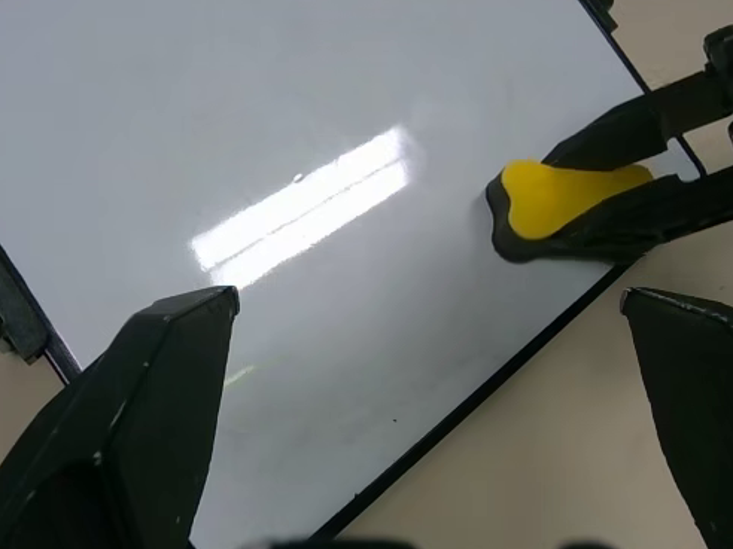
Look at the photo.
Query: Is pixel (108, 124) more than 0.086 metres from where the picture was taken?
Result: Yes.
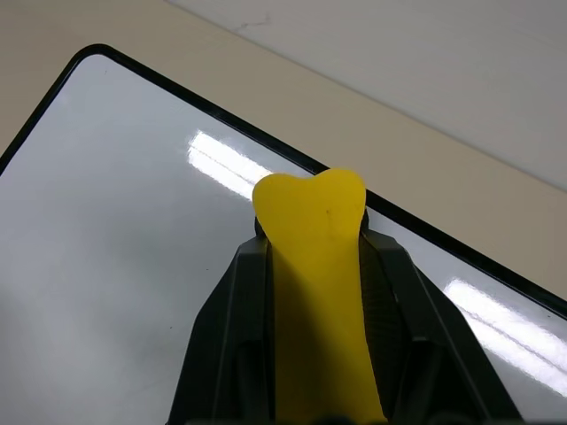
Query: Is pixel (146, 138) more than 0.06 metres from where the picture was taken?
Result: Yes.
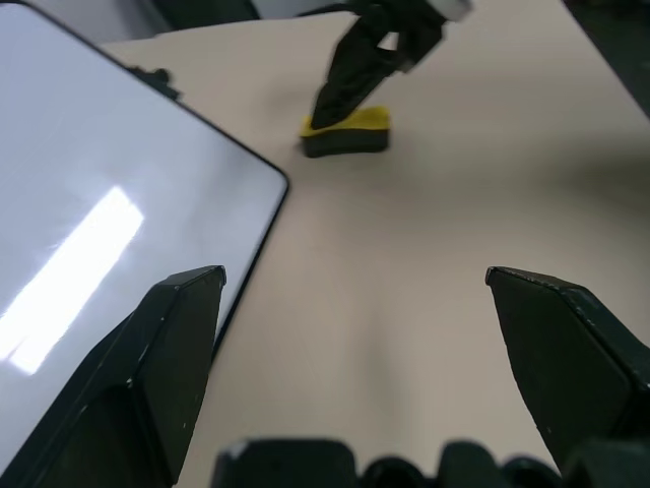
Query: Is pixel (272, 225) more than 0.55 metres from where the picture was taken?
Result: No.
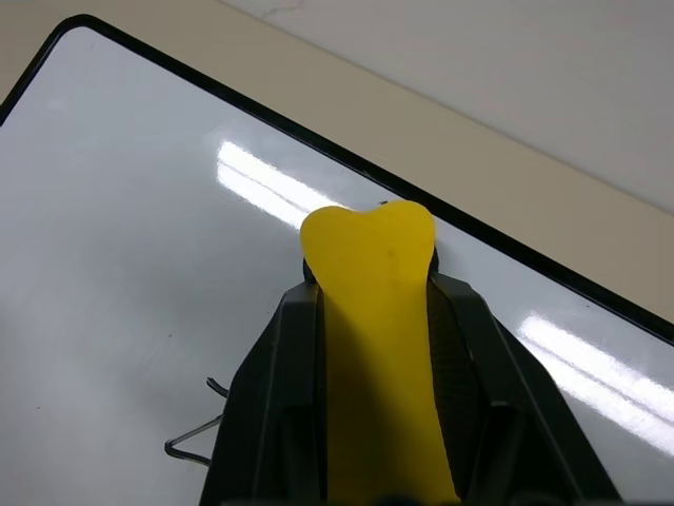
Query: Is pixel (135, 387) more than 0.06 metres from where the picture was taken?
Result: Yes.
